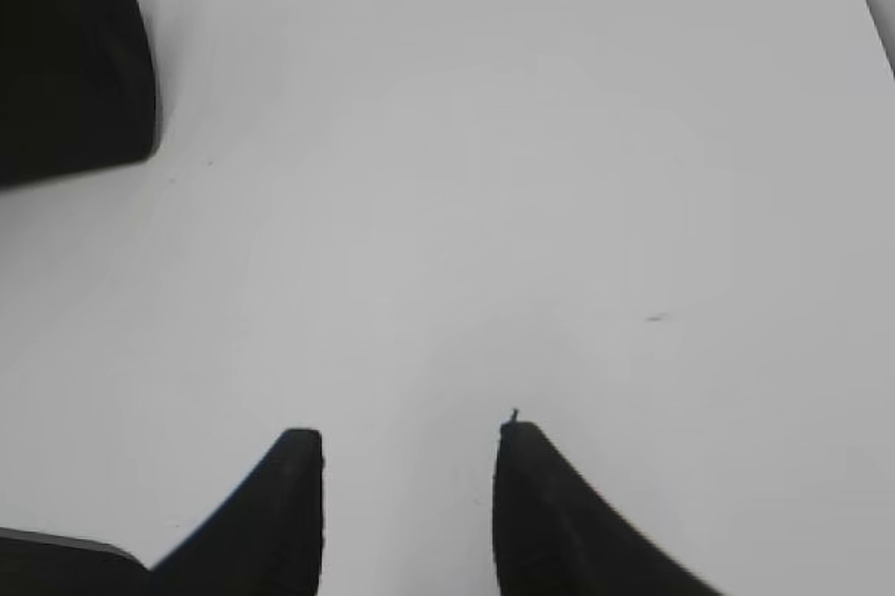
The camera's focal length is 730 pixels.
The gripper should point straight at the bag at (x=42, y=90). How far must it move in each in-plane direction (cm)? Left: 19.4 centimetres and up: 2.6 centimetres.
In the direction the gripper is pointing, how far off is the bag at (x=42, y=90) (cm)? About 32.5 centimetres.
